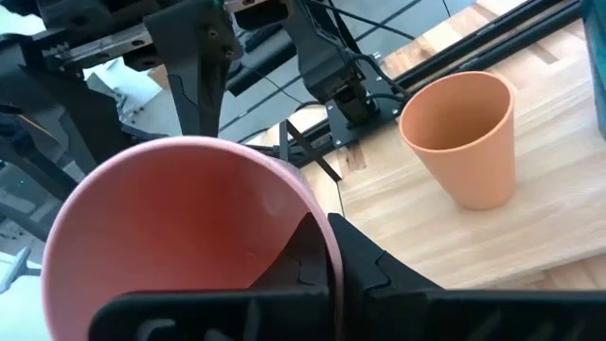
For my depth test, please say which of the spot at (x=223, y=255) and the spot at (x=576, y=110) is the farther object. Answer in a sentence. Of the spot at (x=223, y=255) and the spot at (x=576, y=110), the more distant from the viewpoint is the spot at (x=576, y=110).
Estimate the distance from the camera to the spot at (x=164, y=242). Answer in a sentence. The distance between the camera and the spot at (x=164, y=242) comes out to 4.4 inches.
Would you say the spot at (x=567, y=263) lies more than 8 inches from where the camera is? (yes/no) Yes
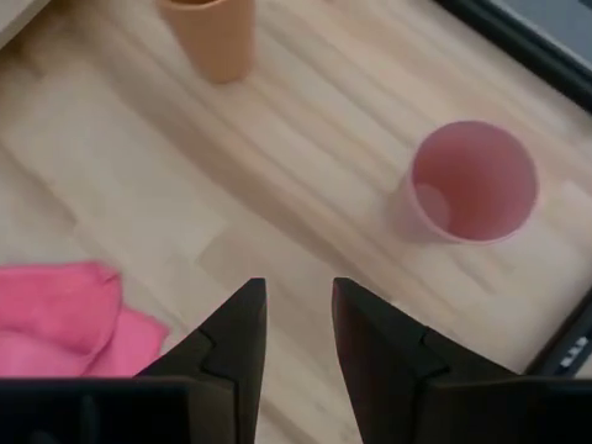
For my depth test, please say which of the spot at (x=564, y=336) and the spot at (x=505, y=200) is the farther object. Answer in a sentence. Of the spot at (x=564, y=336) and the spot at (x=505, y=200), the more distant from the viewpoint is the spot at (x=564, y=336).
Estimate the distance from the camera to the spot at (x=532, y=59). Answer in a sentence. The distance between the camera and the spot at (x=532, y=59) comes out to 15.2 inches.
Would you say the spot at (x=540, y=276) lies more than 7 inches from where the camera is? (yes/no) Yes
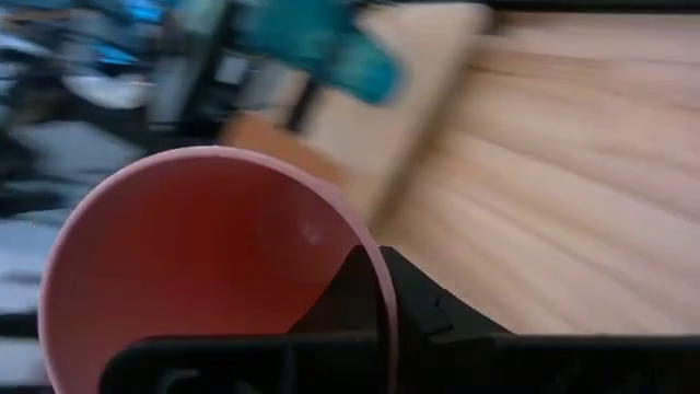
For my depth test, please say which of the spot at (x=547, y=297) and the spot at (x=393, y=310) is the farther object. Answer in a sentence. Of the spot at (x=547, y=297) and the spot at (x=393, y=310), the more distant from the viewpoint is the spot at (x=547, y=297).
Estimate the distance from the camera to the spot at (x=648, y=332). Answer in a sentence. The distance between the camera and the spot at (x=648, y=332) comes out to 8.6 inches.
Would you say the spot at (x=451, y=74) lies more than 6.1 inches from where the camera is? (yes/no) Yes
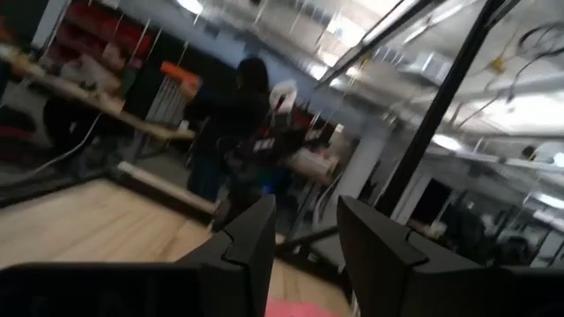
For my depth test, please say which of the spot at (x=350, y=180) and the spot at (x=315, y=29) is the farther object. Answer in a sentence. Of the spot at (x=350, y=180) and the spot at (x=315, y=29), the more distant from the viewpoint is the spot at (x=350, y=180).
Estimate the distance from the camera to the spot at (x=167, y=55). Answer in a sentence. The distance between the camera and the spot at (x=167, y=55) comes out to 151.1 inches.
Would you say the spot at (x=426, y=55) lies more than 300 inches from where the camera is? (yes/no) No
